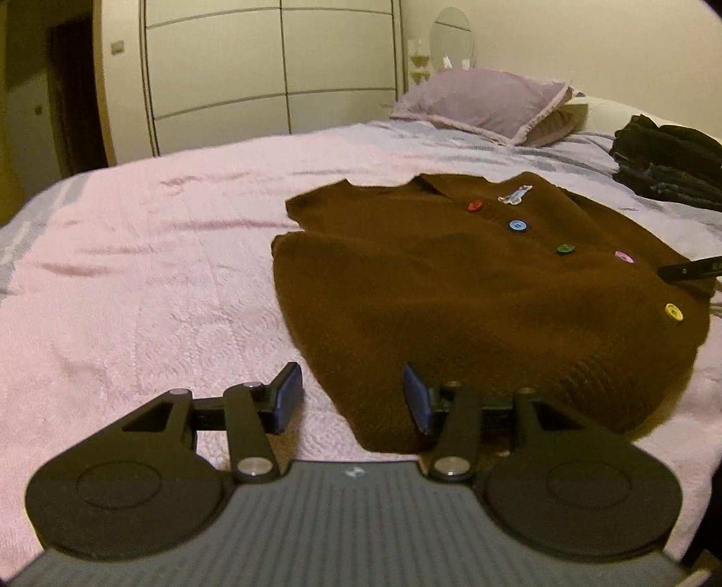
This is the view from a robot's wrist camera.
(1) Depth of the surface at column 390, row 320 from the viewer in meters? Digits only.
Solution: 0.19
(2) quick q: the surface at column 358, row 117 farther from cam than the surface at column 456, row 350? Write 1 for yes and 0 for no.
Solution: 1
(3) From the camera, how far is the surface at column 460, row 150 in meters? Digits only.
Solution: 0.81
(4) From this vantage point, how far off is the surface at column 124, row 323 in meters? Digits only.
Solution: 0.23
(5) Is the surface at column 131, row 239 less than 0.91 metres from the camera? Write 1 for yes and 0 for no.
Solution: 1
(6) What's the z-distance of the surface at column 224, row 108 from the camera in meters? Digits only.
Solution: 1.83
(7) Report the point-to-point distance between the surface at column 224, row 108 and the surface at column 460, row 150. [meters] Digits only.
Solution: 1.71
